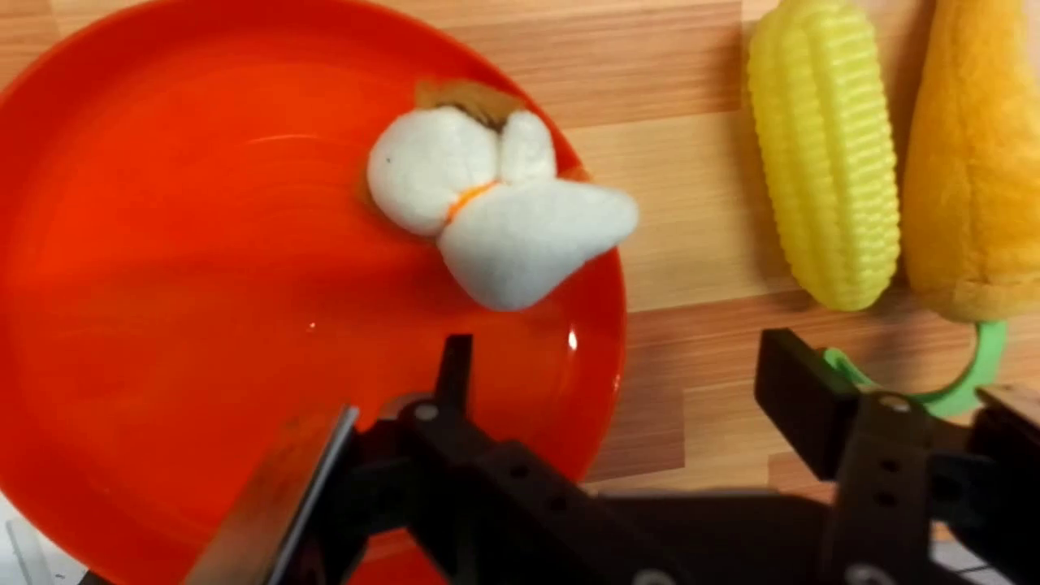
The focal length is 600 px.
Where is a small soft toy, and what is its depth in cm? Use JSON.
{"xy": [467, 188], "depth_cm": 14.8}
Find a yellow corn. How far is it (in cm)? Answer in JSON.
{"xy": [814, 70], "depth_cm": 15.0}
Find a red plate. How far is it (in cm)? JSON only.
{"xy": [222, 305], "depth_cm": 18.1}
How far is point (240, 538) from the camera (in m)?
0.082
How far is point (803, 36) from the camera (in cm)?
14.9
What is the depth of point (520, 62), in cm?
17.5
